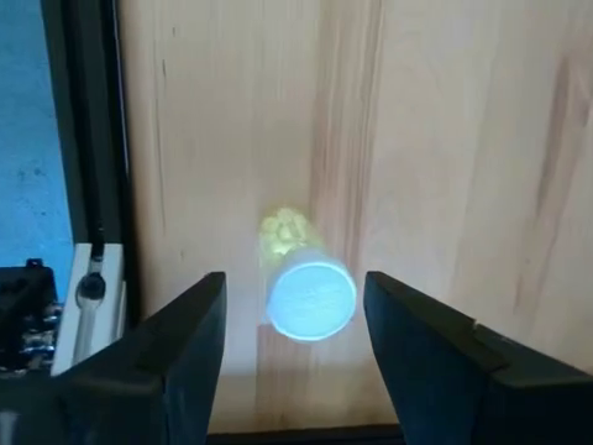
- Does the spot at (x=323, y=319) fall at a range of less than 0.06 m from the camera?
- no
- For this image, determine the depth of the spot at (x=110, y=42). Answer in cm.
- 14.7 cm
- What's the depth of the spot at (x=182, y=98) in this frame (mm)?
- 158 mm
